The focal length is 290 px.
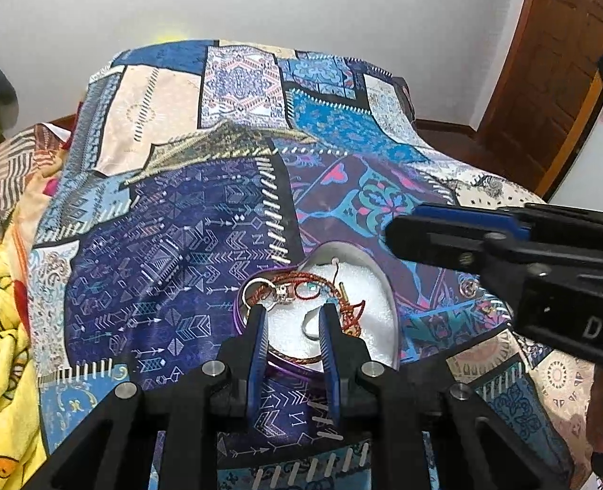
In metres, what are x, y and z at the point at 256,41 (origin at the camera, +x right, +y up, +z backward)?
(-0.206, 0.957, -1.115)

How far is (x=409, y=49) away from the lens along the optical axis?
4.353ft

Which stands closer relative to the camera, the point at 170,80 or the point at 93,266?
the point at 93,266

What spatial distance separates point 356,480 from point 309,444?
0.117 feet

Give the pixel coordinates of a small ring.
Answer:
(468,287)

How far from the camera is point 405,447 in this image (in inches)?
1.96

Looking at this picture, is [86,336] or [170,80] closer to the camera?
[86,336]

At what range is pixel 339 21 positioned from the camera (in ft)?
3.694

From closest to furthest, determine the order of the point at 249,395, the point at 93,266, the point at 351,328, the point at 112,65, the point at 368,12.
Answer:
the point at 249,395 → the point at 351,328 → the point at 93,266 → the point at 112,65 → the point at 368,12

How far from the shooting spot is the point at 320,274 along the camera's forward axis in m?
0.187

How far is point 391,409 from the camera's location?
0.062 meters

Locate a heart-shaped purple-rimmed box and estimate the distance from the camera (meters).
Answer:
(382,309), 0.171 meters

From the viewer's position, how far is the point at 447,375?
0.179 meters

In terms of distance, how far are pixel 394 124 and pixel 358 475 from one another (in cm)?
70.1

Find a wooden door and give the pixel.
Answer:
(555,53)

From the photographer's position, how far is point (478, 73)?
1.541 metres

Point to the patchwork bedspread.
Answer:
[199,238]

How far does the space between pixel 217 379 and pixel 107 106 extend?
1.660 ft

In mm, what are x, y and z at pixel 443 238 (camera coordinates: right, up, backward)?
(53, 2, -100)

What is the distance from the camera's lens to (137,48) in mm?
486

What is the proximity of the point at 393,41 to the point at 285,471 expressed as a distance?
177.1 centimetres

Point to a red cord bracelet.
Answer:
(344, 302)
